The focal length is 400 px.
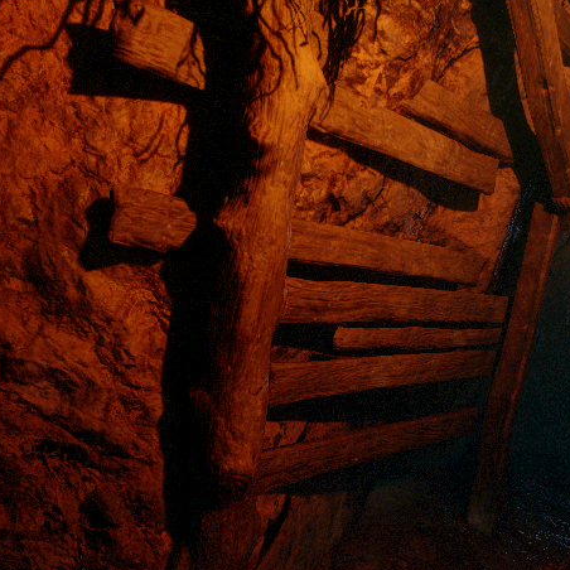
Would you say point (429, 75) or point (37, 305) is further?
point (429, 75)

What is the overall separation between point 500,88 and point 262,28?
219 cm

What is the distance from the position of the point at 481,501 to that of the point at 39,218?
12.8ft

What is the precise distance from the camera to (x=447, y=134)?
2.73 meters

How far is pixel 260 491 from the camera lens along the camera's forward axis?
2273 mm

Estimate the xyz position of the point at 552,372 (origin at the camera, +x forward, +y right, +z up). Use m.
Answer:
(5.10, 3.59, -1.18)

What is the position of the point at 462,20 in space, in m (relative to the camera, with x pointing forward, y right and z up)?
(2.59, 1.13, 1.66)

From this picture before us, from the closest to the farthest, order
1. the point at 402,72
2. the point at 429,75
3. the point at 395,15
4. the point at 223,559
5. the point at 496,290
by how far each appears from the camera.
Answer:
the point at 223,559, the point at 395,15, the point at 402,72, the point at 429,75, the point at 496,290

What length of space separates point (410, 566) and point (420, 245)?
2.38 m

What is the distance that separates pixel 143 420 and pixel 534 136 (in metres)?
3.45

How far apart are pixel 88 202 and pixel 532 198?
3769mm

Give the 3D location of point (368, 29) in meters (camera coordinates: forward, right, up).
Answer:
(2.13, 0.44, 1.30)

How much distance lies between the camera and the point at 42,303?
183 cm

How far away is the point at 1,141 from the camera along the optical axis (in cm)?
174

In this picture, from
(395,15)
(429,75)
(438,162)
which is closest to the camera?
(395,15)

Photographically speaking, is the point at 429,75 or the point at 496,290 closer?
the point at 429,75

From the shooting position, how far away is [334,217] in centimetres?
256

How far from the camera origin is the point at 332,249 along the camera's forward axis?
2294mm

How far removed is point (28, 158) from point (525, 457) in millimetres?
5828

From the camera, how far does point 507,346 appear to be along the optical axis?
3312 millimetres

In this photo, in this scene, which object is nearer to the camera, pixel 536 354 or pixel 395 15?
pixel 395 15

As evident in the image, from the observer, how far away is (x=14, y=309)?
1.82 m

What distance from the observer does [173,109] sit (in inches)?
74.2
